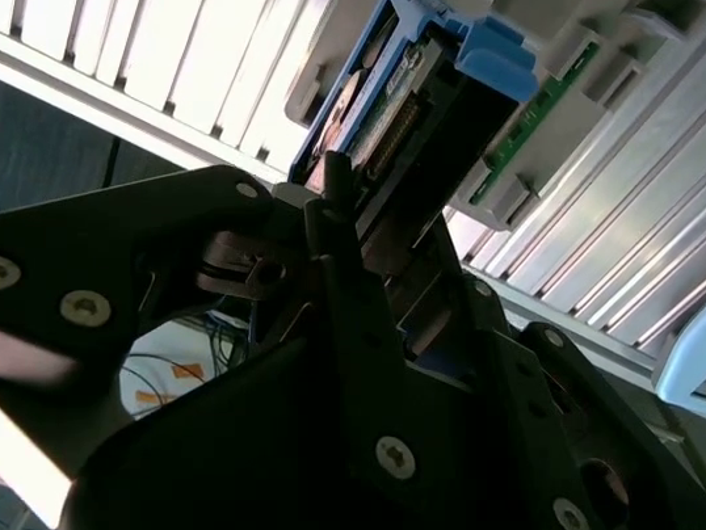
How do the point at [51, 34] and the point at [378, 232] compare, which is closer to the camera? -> The point at [378, 232].
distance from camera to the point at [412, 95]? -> 12.9 cm.
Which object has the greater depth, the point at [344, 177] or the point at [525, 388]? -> The point at [344, 177].
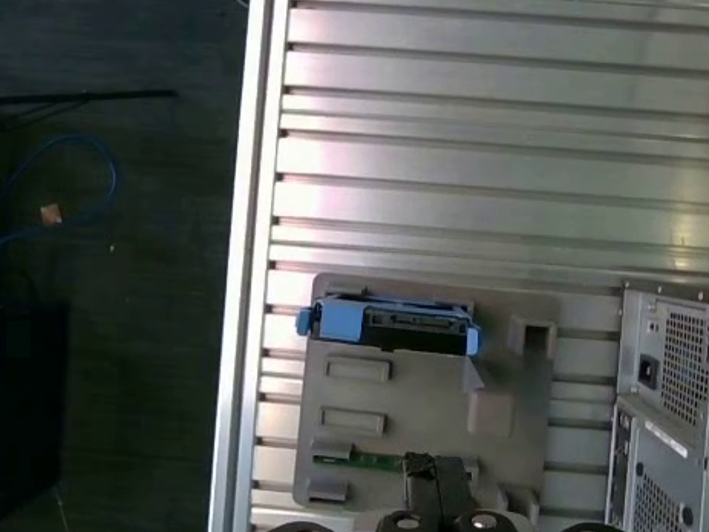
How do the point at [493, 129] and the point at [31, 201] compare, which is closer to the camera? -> The point at [493, 129].
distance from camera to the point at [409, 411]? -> 53.8 cm.
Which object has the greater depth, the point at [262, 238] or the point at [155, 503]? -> The point at [155, 503].
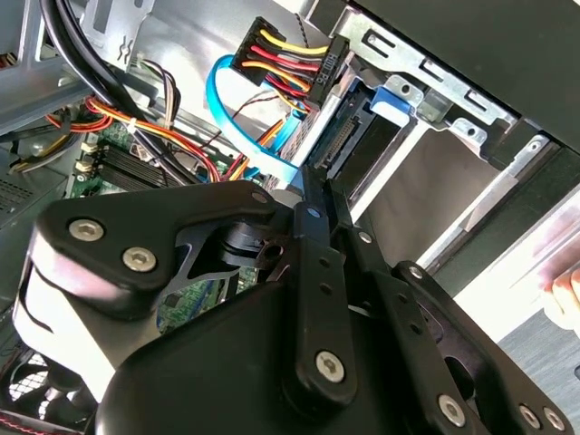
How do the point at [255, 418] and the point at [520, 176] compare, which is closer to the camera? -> The point at [255, 418].
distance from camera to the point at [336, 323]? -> 7.4 cm.
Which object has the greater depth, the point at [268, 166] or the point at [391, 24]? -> The point at [268, 166].
